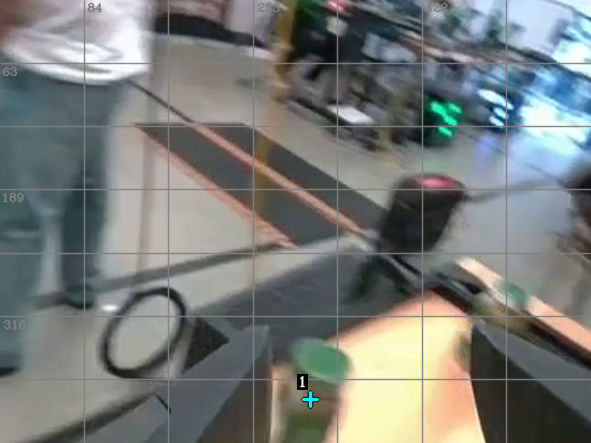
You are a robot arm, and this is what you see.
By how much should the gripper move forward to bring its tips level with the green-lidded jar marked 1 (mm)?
234 mm.

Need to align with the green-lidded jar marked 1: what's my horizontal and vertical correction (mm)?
15 mm to the left; 167 mm down.

